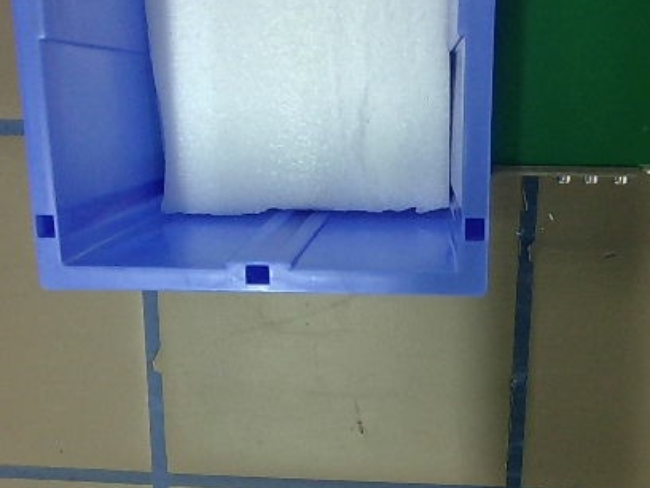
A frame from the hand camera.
The depth of the bin located at (250, 275) is 32.8cm.
The estimated depth of the surface at (515, 383) from the camera is 46.7cm.
The surface at (204, 193) sits 43.4cm from the camera.
Between the surface at (193, 313) and the surface at (601, 31), the lens is nearest to the surface at (601, 31).
The surface at (13, 235) is at a depth of 49.1cm.
From the viewpoint of this photo, the surface at (217, 423) is 50.1cm away.
